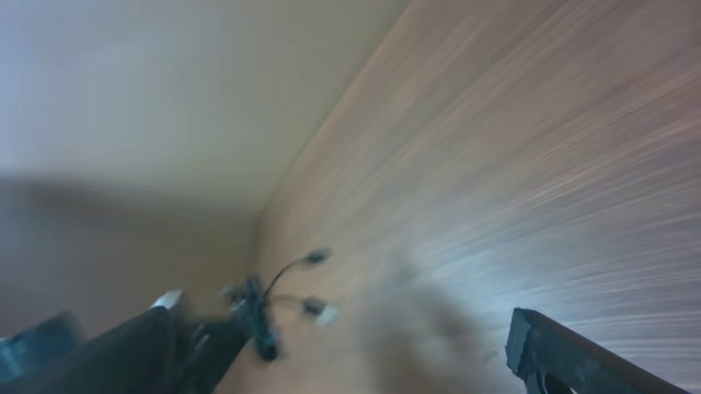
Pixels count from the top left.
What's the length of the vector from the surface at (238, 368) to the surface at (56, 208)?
The distance is about 63.9 cm.
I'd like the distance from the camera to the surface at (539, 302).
24.6 cm.
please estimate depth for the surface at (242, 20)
The surface at (242, 20) sits about 56.3 cm away.
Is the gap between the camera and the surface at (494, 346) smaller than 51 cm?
yep
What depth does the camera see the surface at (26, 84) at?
About 67.0 cm from the camera.
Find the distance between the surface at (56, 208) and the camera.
Close to 92.6 cm.
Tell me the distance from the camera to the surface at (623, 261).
It's 20.5 cm away.
